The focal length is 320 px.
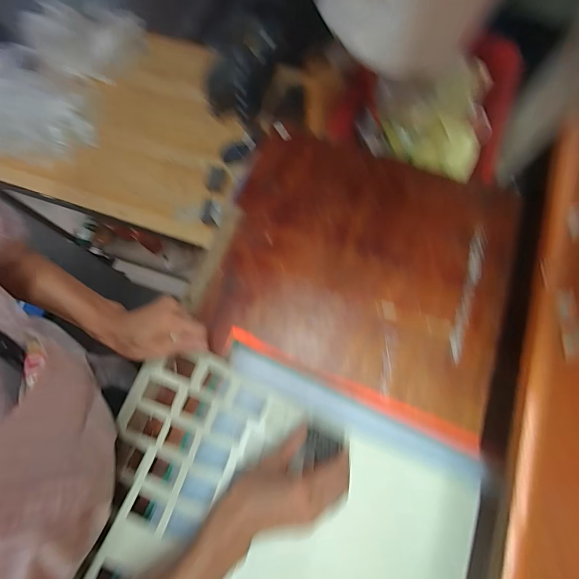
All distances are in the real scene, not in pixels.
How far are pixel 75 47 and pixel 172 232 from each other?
675 millimetres

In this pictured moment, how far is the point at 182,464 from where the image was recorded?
1.365ft

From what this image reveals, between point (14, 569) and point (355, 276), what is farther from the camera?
point (355, 276)

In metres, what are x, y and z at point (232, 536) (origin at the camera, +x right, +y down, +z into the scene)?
(-0.058, 0.252, 0.331)

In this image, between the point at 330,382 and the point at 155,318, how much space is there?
0.850 ft

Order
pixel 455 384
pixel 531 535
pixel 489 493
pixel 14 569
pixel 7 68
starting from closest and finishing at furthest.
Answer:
1. pixel 14 569
2. pixel 531 535
3. pixel 489 493
4. pixel 455 384
5. pixel 7 68

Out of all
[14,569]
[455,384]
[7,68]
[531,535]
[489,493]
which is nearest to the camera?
[14,569]

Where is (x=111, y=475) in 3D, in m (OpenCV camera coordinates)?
(-0.195, 0.203, 0.354)

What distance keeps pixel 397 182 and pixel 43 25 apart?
1.03m

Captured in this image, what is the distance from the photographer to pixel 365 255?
544 mm

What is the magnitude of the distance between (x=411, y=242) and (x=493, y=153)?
0.32m

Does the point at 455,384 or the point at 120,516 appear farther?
the point at 455,384

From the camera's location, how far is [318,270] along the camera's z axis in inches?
21.53

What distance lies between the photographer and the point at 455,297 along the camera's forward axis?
526 mm

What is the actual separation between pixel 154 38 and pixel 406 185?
950 millimetres

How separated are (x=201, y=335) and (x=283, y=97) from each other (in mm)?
816

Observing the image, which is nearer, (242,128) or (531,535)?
(531,535)

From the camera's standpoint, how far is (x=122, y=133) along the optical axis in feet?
2.94

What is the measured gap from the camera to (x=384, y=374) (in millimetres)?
484

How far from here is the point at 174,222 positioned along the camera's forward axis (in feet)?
2.67

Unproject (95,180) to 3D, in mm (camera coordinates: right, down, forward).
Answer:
(-512, -288, 855)

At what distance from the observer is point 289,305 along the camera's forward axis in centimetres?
53.5

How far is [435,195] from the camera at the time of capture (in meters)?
0.57
